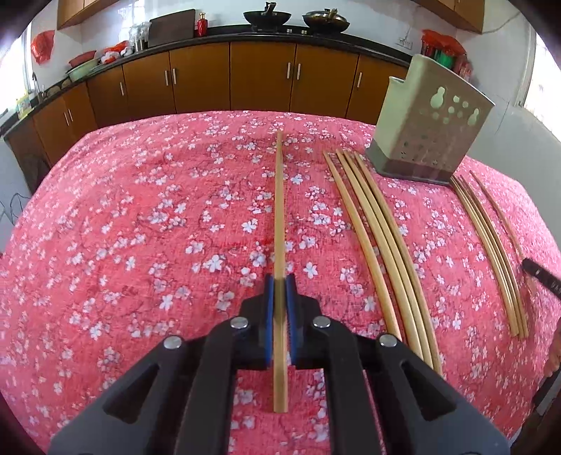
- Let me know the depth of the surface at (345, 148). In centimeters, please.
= 23.8
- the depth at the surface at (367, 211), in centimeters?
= 16.8
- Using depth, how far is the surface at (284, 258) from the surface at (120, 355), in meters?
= 0.124
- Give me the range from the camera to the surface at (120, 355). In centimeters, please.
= 8.4
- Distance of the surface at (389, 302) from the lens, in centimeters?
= 11.9
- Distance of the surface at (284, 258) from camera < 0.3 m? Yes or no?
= yes
